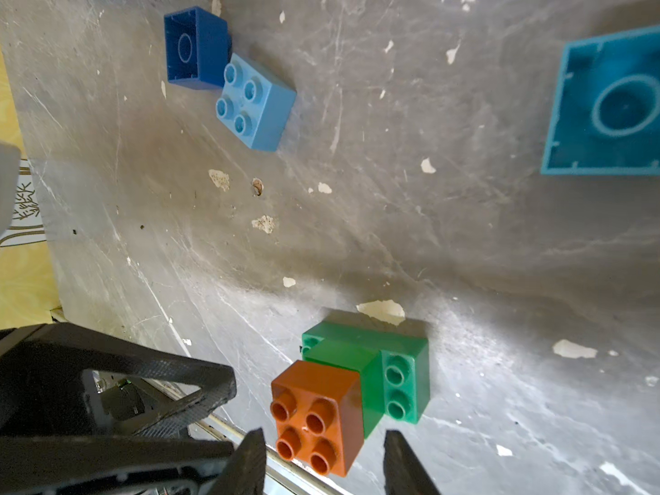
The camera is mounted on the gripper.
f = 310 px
Operator: Suppose the orange-brown brick @ (315, 406) and the blue brick @ (641, 85) switched positions. On which side of the orange-brown brick @ (315, 406) would the blue brick @ (641, 85) then be, right or left?
Robot: Left
Operator: Someone behind the camera is looking at the blue brick @ (641, 85). Which way should they turn their head to see the orange-brown brick @ (315, 406), right or left?
Robot: Left
